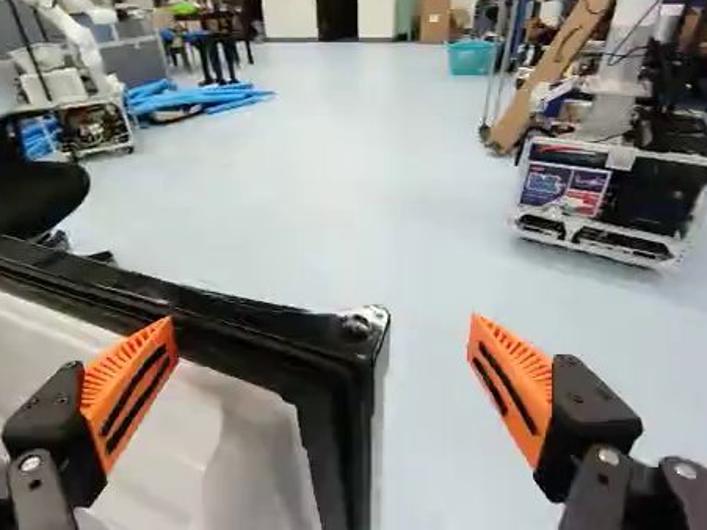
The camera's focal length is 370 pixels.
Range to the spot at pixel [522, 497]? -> I'd say 3ft.
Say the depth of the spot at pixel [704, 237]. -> The spot at pixel [704, 237] sits about 5ft away.
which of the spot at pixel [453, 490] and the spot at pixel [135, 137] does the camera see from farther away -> I'd go with the spot at pixel [135, 137].
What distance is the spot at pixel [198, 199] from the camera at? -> Approximately 7ft.
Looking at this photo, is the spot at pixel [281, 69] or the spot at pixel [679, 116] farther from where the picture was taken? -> The spot at pixel [281, 69], it's more distant.
